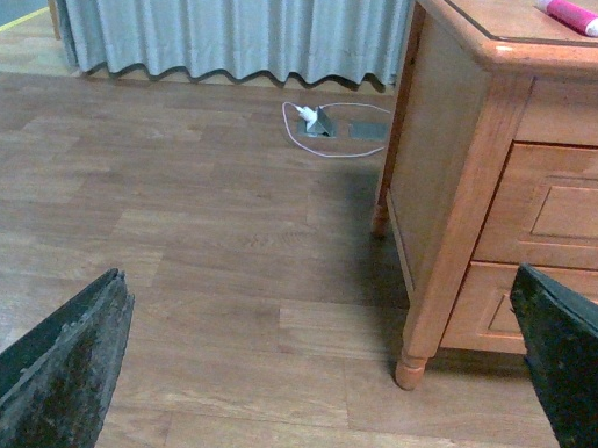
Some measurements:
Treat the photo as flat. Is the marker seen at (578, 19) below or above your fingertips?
above
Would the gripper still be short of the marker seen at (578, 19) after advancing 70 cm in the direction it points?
no
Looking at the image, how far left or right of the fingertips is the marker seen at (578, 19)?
26.6 cm to the right
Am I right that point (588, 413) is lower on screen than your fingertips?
yes
